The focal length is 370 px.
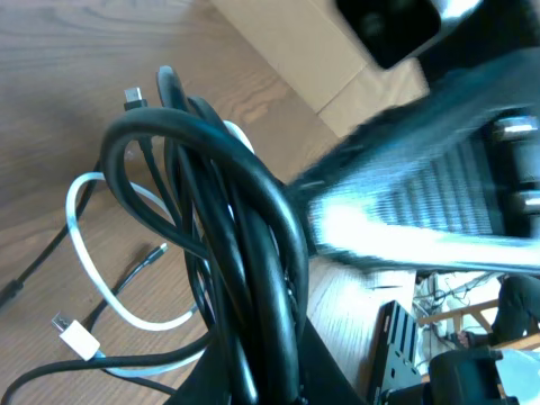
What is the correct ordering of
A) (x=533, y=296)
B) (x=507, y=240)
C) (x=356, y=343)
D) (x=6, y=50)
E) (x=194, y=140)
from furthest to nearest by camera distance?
(x=533, y=296), (x=356, y=343), (x=6, y=50), (x=507, y=240), (x=194, y=140)

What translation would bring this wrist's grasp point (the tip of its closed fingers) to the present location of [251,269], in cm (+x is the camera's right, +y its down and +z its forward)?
(-0.2, -2.2, -3.1)

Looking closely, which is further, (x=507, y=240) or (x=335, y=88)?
(x=335, y=88)

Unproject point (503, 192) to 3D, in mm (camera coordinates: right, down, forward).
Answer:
(63, -3, 97)

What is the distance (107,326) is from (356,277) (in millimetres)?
403

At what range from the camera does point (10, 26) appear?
0.444m

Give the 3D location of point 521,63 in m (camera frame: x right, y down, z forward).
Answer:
(0.065, -0.036, 0.094)

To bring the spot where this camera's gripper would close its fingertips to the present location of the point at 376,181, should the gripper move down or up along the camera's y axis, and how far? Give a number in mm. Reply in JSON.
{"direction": "up", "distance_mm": 39}

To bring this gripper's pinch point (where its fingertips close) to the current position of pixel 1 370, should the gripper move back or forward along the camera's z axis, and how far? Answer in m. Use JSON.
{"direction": "forward", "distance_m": 0.164}

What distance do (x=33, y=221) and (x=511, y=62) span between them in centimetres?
37.0

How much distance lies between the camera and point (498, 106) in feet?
0.304

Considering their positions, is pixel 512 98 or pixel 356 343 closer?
pixel 512 98

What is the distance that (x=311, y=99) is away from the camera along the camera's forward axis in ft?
2.917

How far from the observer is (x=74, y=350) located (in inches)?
11.58

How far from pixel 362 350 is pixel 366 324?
0.048 metres

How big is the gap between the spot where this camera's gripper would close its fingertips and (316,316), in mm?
422

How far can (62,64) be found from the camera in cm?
46.1

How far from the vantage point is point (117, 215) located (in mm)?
390

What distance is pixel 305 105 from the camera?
88.1cm

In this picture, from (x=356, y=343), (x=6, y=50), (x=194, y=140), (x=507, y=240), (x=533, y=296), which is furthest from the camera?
(x=533, y=296)

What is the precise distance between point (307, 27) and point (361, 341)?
66.3 cm

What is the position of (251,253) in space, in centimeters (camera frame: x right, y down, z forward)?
(-0.3, 0.9, 6.4)

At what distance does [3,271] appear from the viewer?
29.4 cm

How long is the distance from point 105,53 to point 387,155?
55.5cm

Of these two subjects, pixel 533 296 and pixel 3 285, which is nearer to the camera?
pixel 3 285

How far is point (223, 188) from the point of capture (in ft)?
0.219
